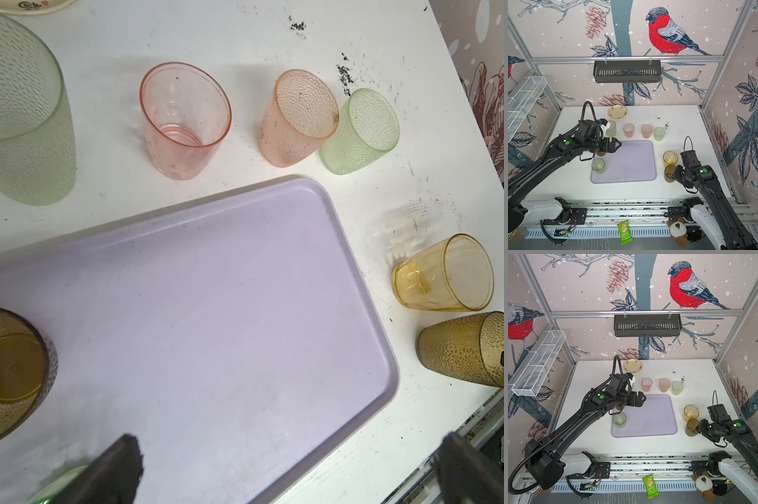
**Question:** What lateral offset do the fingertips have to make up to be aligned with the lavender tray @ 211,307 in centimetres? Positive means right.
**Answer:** -7.6

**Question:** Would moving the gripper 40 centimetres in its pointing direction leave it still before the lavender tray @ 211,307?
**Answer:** no

